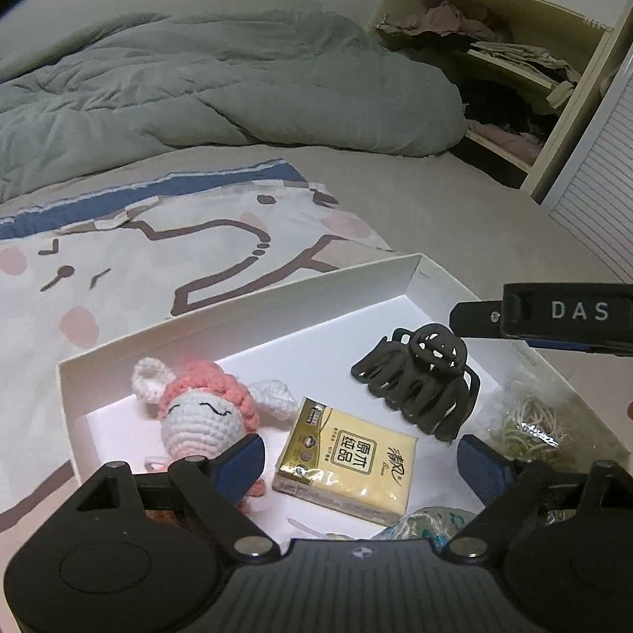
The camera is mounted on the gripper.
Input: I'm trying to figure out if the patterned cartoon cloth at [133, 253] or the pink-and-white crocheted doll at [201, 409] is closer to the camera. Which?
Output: pink-and-white crocheted doll
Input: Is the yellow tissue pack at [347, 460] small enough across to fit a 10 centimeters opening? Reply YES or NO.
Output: YES
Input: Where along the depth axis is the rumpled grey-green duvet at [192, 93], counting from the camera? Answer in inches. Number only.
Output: 17.2
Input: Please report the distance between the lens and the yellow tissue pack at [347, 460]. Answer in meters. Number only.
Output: 0.192
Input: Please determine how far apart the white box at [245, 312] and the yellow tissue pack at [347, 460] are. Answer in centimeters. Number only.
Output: 11.9
